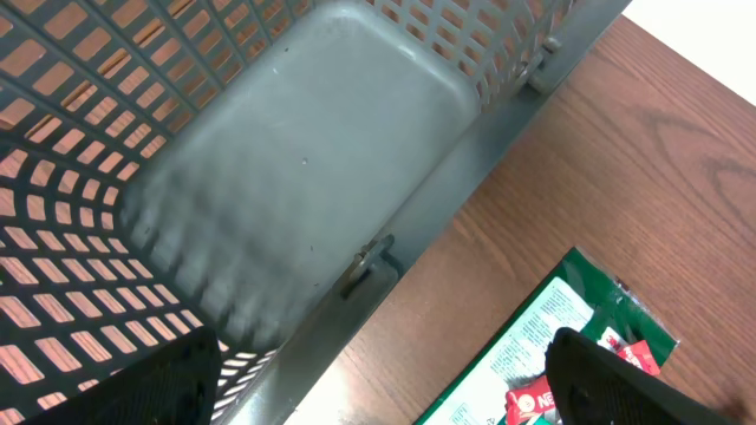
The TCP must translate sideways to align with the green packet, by 8.3 in to the right.
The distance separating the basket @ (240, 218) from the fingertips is 13.4 in.
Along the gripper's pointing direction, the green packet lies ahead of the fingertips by 9.8 in.
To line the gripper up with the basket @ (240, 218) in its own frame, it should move 5.8 in to the left and 4.3 in down.
